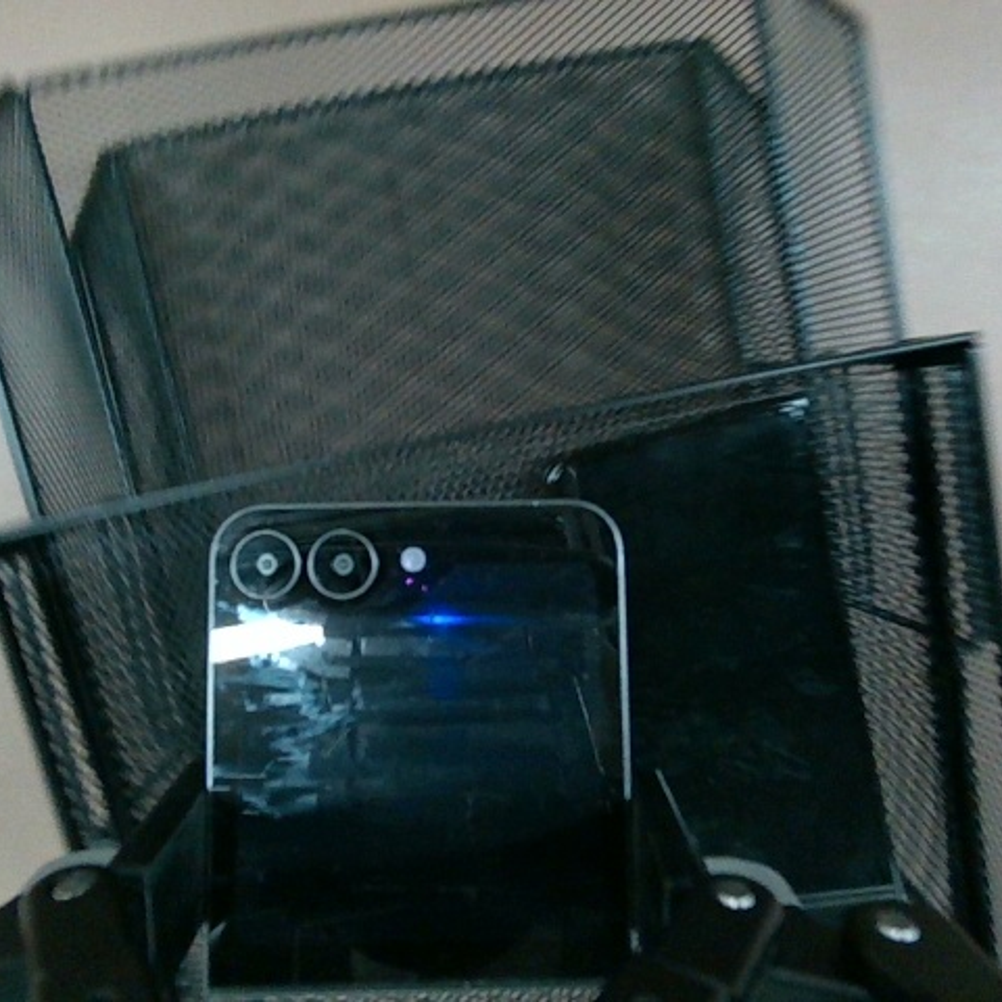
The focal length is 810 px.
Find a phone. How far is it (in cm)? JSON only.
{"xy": [422, 777], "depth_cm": 13.8}
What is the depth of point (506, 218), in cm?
33.0
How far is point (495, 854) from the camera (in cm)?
13.6
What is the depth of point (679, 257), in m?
0.34
